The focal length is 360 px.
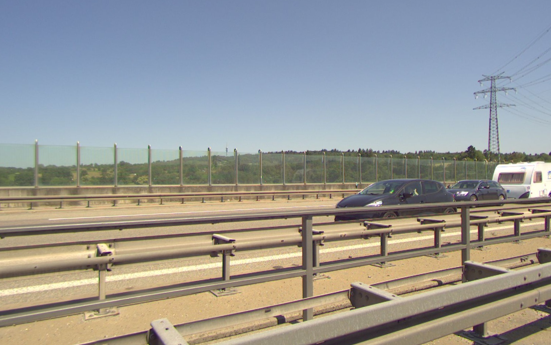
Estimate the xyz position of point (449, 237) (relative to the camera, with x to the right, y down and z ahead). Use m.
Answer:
(4.00, 1.44, 8.37)

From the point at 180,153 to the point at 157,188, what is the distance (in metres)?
2.65

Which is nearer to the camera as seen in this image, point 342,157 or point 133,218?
point 133,218

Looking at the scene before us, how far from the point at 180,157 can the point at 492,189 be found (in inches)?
738

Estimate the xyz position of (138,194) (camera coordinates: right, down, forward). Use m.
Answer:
(-8.00, 1.26, 20.78)

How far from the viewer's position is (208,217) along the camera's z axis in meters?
13.6

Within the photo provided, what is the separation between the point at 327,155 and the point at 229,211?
1585cm

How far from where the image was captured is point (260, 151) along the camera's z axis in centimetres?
2667

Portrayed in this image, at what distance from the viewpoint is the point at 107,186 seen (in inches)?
827

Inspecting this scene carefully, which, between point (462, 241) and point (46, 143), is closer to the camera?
point (462, 241)

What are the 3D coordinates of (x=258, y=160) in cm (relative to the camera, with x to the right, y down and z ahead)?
(-129, -89, 2685)

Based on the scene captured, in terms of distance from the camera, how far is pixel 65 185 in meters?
19.9

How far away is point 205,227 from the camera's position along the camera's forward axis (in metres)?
10.8

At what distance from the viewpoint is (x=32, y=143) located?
19.2 m

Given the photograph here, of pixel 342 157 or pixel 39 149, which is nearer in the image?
pixel 39 149

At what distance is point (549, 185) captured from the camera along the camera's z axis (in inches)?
916

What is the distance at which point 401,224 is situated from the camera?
5736 millimetres

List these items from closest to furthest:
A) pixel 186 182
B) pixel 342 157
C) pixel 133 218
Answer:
1. pixel 133 218
2. pixel 186 182
3. pixel 342 157

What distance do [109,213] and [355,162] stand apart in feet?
72.3

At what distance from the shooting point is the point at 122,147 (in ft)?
70.5

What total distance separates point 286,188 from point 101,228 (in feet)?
55.0

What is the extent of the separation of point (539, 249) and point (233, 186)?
66.9 ft

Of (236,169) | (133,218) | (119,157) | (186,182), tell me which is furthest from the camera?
(236,169)
